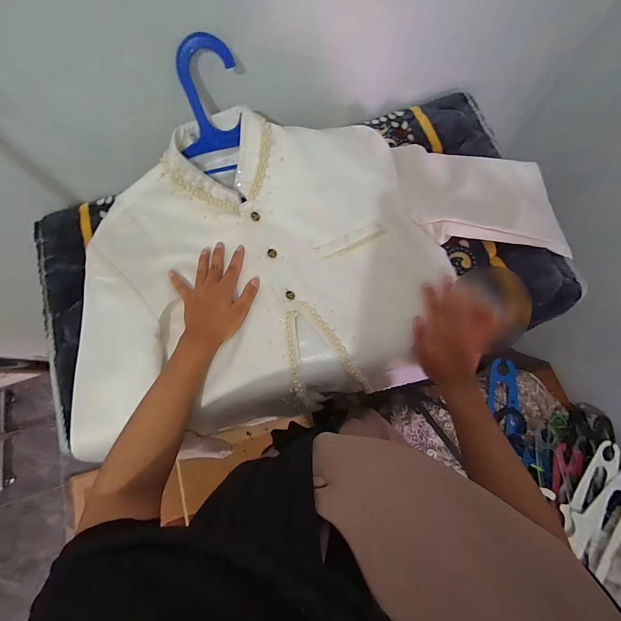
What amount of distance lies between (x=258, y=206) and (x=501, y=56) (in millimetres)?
589

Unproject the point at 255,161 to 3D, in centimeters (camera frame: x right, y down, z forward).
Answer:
(-8.0, -21.5, 43.3)

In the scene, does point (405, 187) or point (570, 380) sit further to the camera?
point (570, 380)

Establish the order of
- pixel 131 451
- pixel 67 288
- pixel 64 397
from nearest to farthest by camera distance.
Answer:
pixel 131 451, pixel 64 397, pixel 67 288

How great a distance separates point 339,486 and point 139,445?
232 mm

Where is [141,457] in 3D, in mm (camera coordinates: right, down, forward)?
(-188, 165, 335)

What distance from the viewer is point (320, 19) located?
1.355 ft

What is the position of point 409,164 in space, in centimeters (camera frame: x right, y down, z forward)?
(15.1, -22.3, 45.8)

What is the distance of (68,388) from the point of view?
0.43 metres

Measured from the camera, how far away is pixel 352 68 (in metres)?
0.47

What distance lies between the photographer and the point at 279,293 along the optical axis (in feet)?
1.44

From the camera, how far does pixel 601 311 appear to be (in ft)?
2.00

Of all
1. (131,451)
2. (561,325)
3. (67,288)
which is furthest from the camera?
(561,325)

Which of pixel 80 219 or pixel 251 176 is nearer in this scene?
pixel 251 176

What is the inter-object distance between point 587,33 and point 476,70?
169 mm

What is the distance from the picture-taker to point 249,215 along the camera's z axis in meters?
0.46

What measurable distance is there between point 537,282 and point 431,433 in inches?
19.99

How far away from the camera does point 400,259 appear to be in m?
0.44

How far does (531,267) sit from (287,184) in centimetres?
37.7

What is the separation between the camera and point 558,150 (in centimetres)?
54.6

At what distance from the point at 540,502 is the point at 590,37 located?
72.5 cm

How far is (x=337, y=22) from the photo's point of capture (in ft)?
1.38
